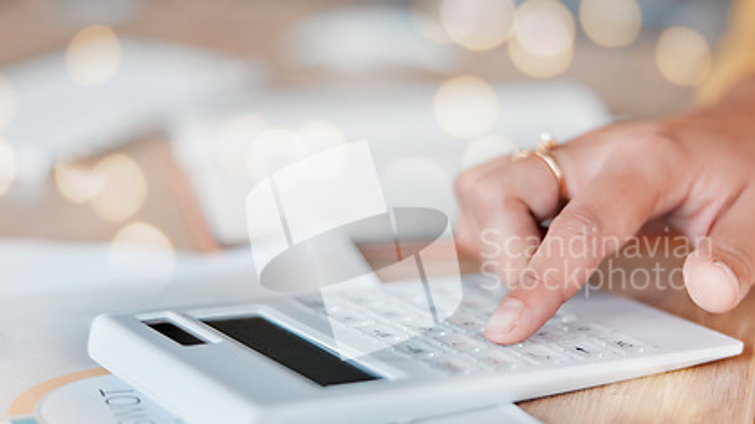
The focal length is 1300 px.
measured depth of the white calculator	31 cm
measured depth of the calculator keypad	34 cm
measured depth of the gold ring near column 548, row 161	41 cm
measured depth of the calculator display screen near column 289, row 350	31 cm
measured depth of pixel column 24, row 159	54 cm
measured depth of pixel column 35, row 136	55 cm
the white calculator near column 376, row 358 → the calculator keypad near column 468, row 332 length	4 cm
